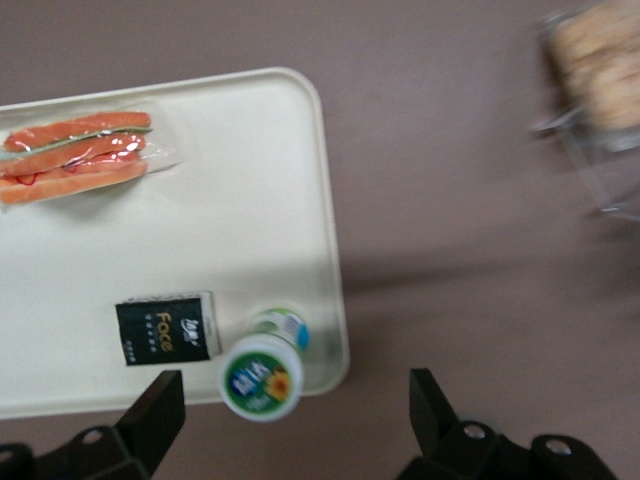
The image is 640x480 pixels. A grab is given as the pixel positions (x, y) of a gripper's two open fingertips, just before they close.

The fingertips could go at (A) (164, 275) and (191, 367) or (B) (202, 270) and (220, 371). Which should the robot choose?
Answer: A

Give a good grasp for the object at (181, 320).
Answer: [[166, 281], [180, 364]]

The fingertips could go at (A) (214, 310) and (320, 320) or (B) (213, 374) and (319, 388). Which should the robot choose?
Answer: B

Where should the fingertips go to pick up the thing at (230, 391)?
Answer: [[219, 341], [316, 383]]

